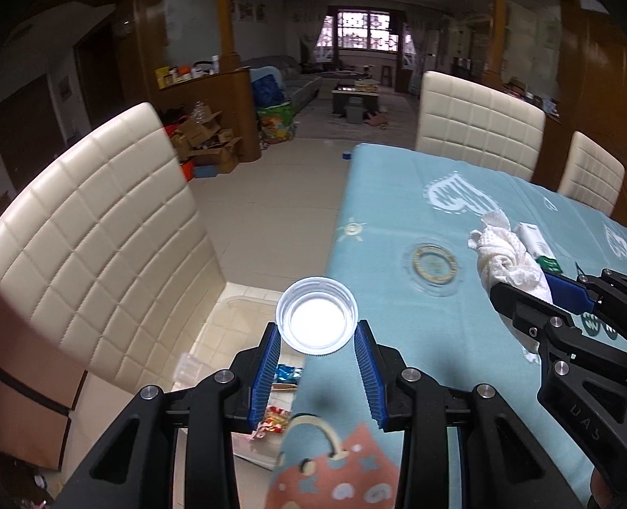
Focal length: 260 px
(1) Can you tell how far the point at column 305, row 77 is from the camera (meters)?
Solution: 3.788
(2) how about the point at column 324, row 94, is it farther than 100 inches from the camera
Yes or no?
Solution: yes
